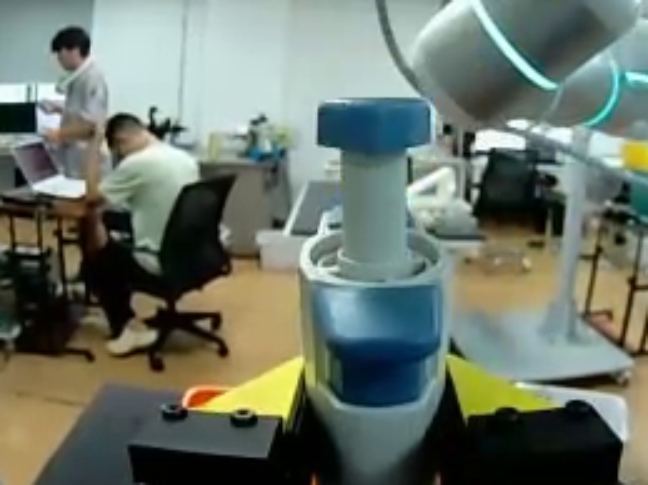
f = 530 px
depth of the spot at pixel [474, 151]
197.1 in
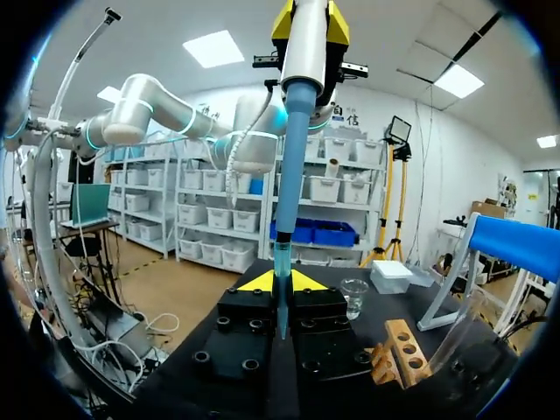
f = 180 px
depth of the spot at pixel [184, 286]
61.3 in
